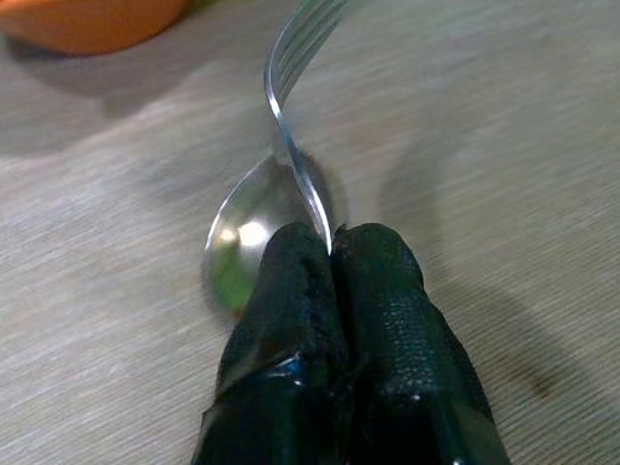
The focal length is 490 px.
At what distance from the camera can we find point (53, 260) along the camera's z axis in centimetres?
16.3

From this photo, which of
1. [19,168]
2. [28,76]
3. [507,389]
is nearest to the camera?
[507,389]

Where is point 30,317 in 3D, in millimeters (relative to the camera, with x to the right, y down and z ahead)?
(-88, 27, 151)

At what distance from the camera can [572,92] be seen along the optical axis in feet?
0.62

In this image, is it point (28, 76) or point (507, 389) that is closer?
point (507, 389)

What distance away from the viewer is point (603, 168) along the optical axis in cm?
16.8

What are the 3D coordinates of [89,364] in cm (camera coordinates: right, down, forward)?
(-6.4, 3.8, 14.1)

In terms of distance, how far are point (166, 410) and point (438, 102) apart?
144mm

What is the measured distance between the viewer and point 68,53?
229 millimetres

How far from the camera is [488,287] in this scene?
14.8cm

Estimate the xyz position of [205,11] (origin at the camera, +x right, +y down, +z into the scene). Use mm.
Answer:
(-53, -112, 240)

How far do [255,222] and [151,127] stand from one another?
0.07 metres

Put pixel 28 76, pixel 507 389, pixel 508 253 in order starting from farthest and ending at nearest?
pixel 28 76
pixel 508 253
pixel 507 389

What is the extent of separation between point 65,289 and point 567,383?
0.15 meters

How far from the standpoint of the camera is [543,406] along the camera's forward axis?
0.13 metres

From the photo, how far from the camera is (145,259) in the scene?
0.523ft

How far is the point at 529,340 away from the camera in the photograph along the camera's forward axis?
0.14m

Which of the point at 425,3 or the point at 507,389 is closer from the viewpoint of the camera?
the point at 507,389

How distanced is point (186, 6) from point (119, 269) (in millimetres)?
152

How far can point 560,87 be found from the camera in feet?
0.62

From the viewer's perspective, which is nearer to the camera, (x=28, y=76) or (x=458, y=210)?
(x=458, y=210)

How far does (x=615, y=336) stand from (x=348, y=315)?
4.06 inches
